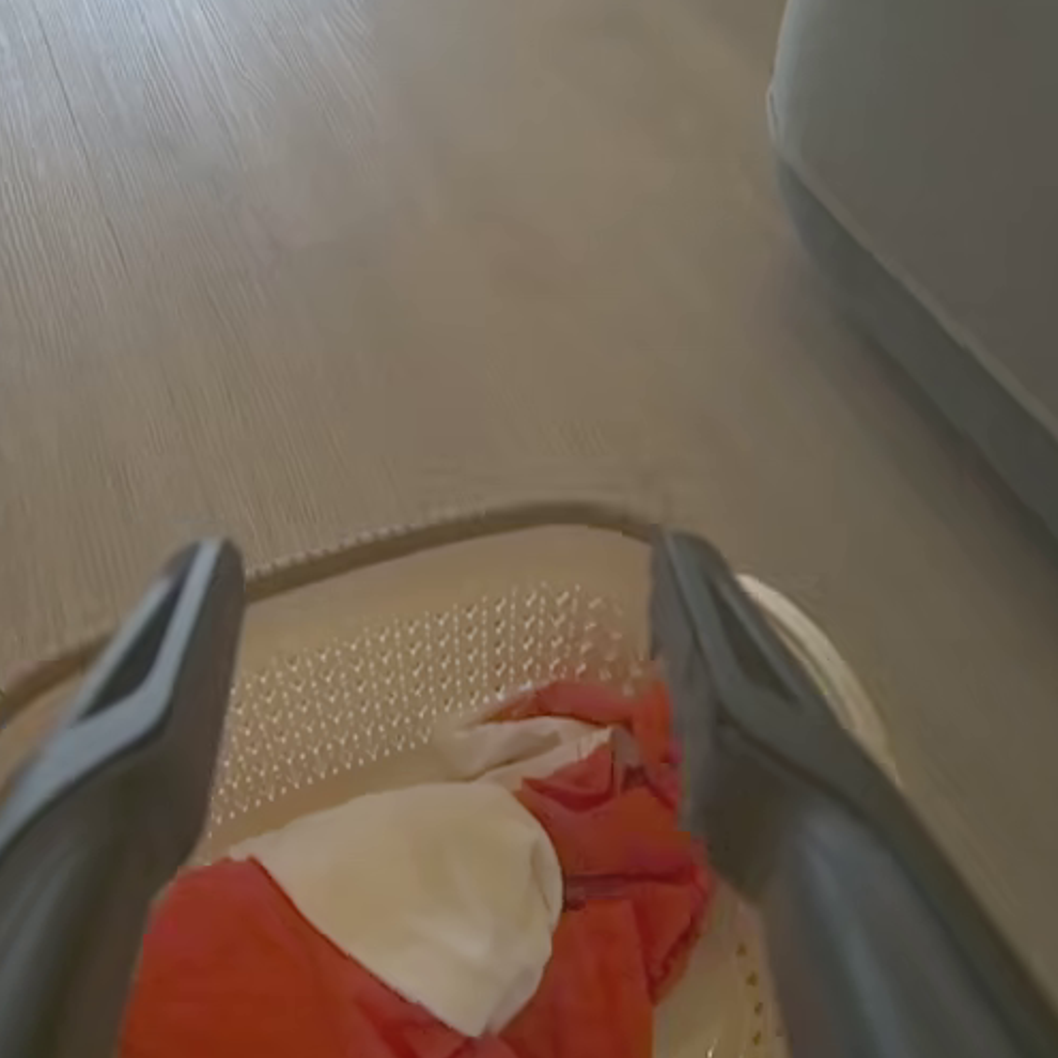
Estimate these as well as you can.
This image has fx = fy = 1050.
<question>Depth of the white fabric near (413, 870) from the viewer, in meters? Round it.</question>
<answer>0.37 meters</answer>
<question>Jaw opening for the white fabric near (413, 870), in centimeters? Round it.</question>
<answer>9 centimeters</answer>
